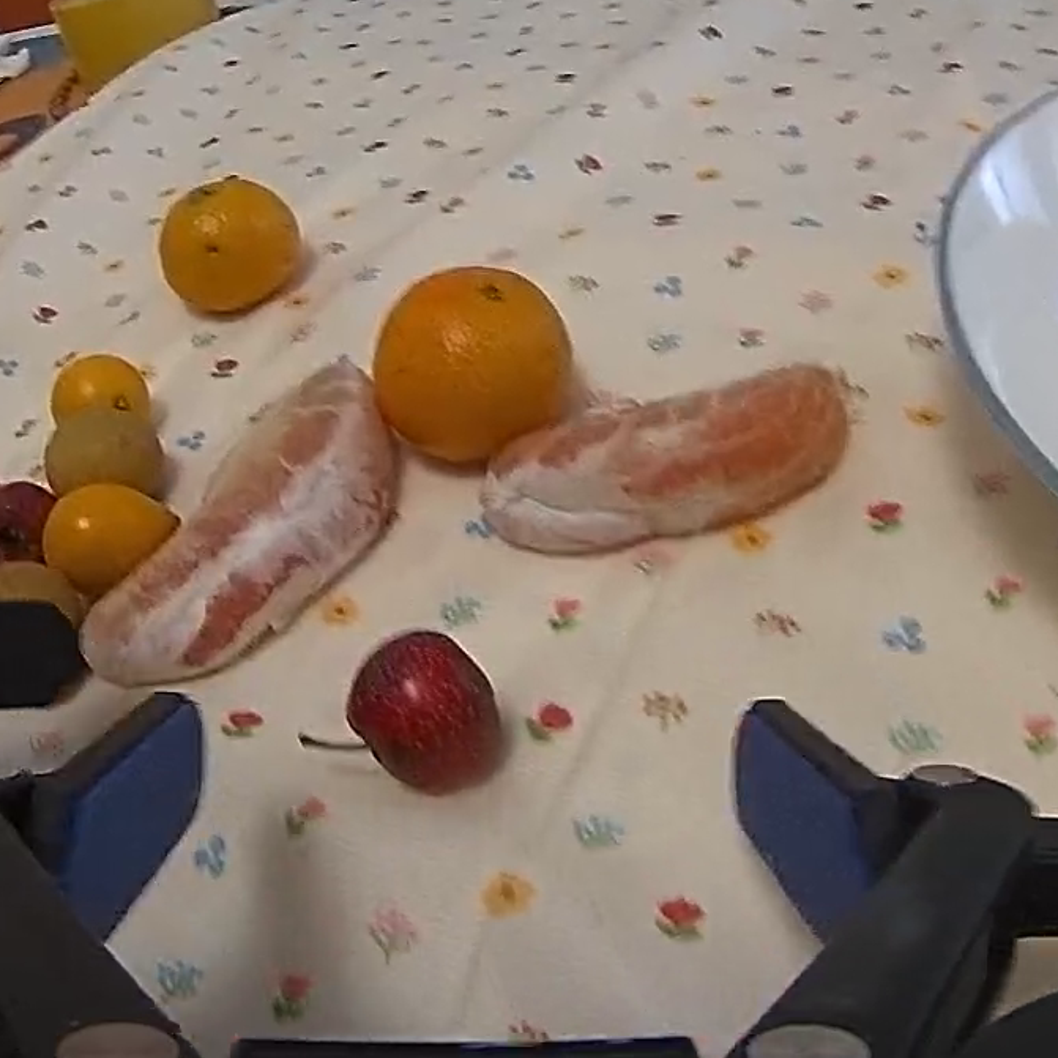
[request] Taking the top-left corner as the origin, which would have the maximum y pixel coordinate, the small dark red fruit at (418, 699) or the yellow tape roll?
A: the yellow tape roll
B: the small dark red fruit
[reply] B: the small dark red fruit
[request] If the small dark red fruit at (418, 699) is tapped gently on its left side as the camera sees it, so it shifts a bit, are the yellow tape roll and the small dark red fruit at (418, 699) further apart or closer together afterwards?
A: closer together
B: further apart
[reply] B: further apart
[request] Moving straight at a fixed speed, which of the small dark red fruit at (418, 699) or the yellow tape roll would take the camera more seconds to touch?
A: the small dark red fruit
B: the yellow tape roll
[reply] B: the yellow tape roll
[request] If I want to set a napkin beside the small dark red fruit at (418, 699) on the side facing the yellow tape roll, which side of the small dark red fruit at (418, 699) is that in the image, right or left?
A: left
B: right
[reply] A: left
